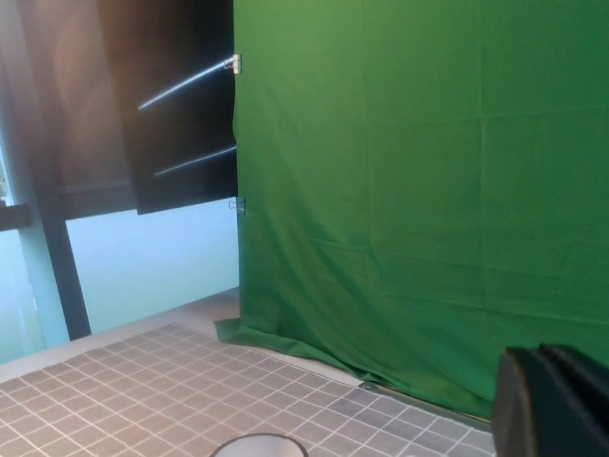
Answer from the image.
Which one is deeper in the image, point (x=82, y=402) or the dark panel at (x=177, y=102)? dark panel at (x=177, y=102)
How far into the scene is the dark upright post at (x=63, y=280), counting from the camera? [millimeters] 1230
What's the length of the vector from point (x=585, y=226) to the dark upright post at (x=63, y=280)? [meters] 1.013
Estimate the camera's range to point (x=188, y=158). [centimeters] 133.3
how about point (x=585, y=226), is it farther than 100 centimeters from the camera No
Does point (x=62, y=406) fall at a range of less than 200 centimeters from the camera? Yes
